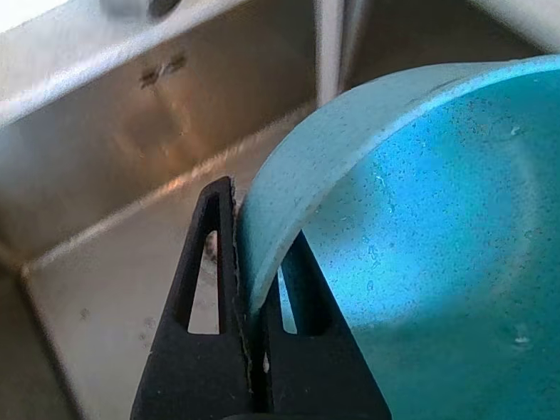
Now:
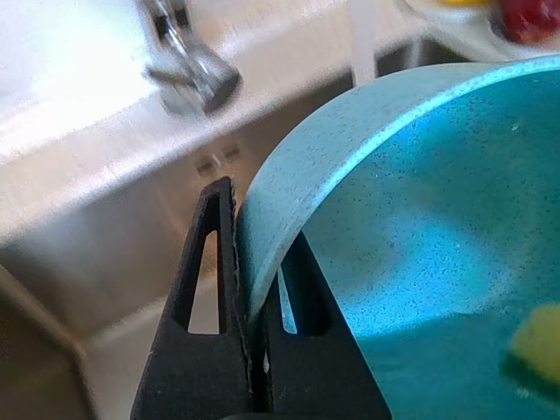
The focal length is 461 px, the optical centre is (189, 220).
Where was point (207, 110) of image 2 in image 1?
[152, 13]
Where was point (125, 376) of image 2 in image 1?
[72, 292]
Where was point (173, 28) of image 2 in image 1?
out of view
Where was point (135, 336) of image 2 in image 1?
[80, 252]
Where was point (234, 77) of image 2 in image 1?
out of view
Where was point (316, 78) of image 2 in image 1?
out of view
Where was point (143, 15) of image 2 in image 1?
out of view
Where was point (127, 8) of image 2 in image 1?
out of view
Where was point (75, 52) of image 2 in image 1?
out of view
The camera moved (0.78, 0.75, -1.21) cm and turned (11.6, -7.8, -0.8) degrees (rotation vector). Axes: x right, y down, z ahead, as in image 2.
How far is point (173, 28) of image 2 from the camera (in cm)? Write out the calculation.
Match in image 1: out of view, so can't triangulate
Depth by eye ≈ 39.1 cm
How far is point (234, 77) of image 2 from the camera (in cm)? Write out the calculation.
Match in image 1: out of view, so can't triangulate
Depth by eye ≈ 37.4 cm
